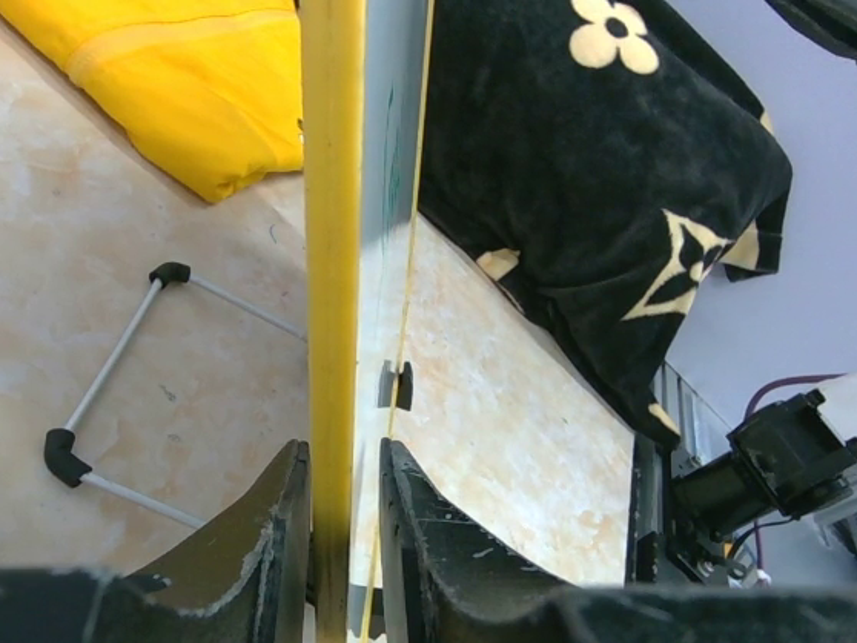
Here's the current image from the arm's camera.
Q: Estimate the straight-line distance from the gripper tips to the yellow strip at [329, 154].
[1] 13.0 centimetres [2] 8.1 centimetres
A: 2
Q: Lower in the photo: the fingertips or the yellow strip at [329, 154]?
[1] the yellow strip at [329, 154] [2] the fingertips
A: 2
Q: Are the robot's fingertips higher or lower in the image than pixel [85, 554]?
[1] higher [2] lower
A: 1
